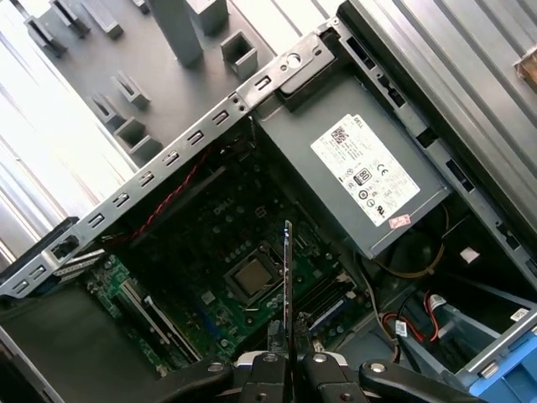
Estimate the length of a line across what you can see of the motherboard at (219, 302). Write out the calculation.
Real size ≈ 24.8 cm
Edges: (150, 361), (314, 223)
Size in pixels = √((314 − 150)² + (361 − 223)²) = 214 px
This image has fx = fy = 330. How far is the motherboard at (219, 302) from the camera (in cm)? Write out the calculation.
Distance = focal length × real size / size in pixels = 330 × 24.8 / 214 = 38.2 cm
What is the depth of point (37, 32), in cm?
36.3
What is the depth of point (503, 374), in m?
0.234
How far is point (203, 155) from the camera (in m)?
0.239
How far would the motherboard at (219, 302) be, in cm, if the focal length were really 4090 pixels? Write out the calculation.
Distance = focal length × real size / size in pixels = 4090 × 24.8 / 214 = 474.0 cm
